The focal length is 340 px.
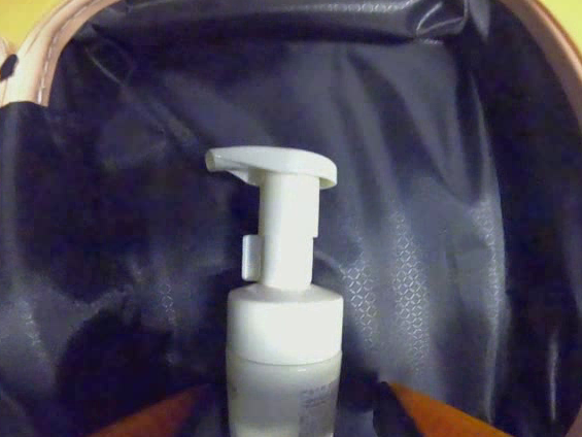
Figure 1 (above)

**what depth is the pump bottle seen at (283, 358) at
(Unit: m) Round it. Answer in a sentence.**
The camera is 0.10 m from the pump bottle seen at (283, 358).

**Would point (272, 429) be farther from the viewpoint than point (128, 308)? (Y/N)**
N

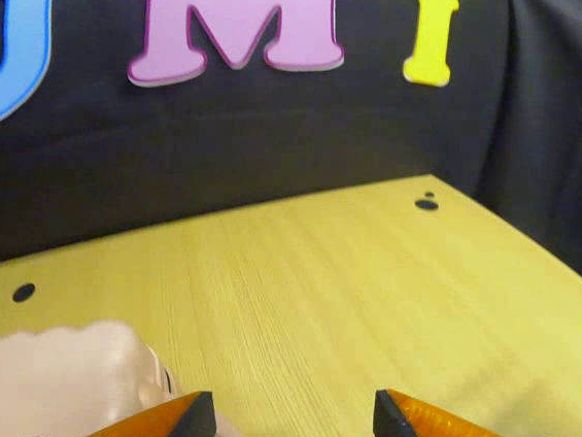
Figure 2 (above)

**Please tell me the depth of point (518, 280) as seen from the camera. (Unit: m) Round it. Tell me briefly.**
About 0.40 m.

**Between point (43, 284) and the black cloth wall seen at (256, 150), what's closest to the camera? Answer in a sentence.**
Point (43, 284) sits closer.

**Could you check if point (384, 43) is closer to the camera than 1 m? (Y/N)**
Y

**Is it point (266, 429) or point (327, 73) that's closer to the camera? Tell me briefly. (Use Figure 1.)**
Point (266, 429), I think.

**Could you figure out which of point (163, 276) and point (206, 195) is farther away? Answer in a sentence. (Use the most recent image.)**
Point (206, 195) is farther.

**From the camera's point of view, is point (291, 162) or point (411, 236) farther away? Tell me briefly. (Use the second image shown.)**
Point (291, 162).

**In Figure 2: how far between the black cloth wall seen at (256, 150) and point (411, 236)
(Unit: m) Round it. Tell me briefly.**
Straight line: 0.30 m.

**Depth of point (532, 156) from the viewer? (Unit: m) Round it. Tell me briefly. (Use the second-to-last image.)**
0.13 m or so.

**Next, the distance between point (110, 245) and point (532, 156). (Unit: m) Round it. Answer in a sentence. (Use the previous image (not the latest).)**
That's roughly 0.21 m.

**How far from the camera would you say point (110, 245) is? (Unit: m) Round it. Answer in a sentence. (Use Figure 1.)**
That's 0.14 m.

